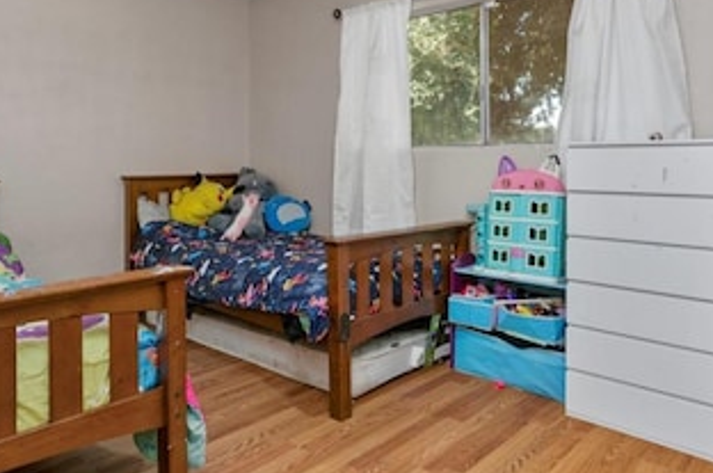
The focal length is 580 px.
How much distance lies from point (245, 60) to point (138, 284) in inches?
115

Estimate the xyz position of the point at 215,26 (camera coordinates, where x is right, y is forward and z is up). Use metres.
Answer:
(-1.01, 3.88, 1.51)

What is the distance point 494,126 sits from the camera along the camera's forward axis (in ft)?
10.1

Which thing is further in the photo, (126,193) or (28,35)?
(126,193)

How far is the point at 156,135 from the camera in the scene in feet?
11.8

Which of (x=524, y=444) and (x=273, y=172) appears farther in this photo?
(x=273, y=172)

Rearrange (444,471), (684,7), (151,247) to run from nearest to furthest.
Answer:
(444,471), (684,7), (151,247)

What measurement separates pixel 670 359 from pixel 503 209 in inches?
34.9

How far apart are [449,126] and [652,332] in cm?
150

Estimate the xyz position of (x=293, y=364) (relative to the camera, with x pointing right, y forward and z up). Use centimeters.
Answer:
(-30, 275, -57)

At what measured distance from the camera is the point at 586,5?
258cm

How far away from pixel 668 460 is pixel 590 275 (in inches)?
25.9

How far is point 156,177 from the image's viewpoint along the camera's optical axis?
3611 mm

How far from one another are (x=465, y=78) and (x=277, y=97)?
4.69 ft

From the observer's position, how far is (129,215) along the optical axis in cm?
349

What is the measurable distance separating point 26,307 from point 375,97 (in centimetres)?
240

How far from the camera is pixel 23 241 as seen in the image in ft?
10.1

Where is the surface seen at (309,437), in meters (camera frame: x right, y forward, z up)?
(-0.18, 2.22, -0.71)

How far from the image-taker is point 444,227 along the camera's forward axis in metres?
2.90

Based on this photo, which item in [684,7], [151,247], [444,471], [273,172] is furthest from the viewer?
[273,172]

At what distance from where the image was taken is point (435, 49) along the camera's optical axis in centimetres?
328

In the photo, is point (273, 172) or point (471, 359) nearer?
point (471, 359)

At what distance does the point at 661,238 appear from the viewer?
2196 millimetres
